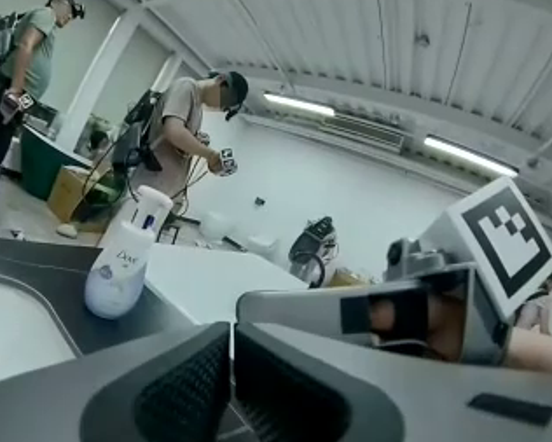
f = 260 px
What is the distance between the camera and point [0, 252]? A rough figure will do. 24 centimetres
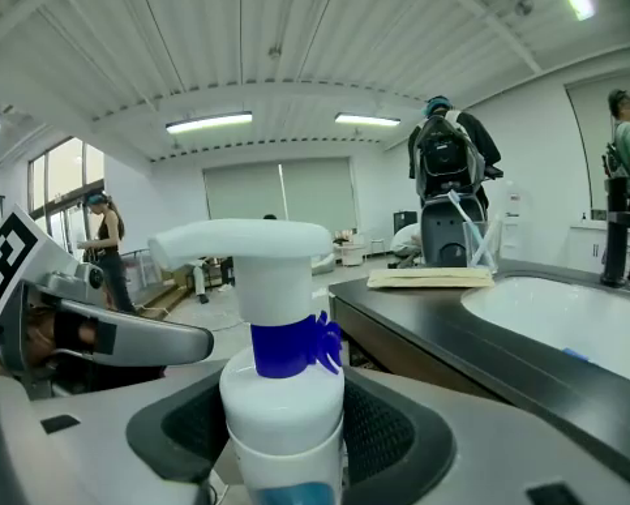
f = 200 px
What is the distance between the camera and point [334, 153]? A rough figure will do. 449 centimetres
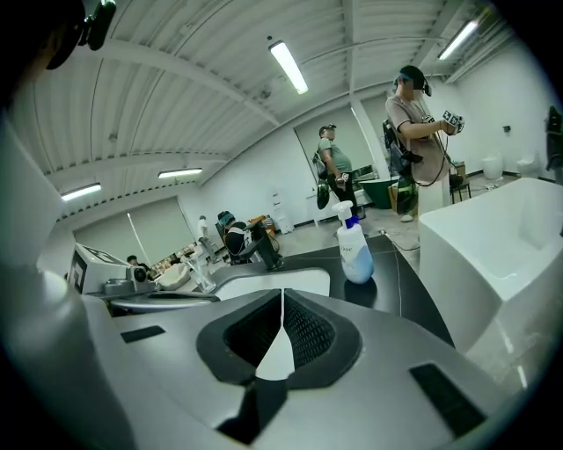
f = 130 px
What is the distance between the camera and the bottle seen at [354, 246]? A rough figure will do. 22 centimetres
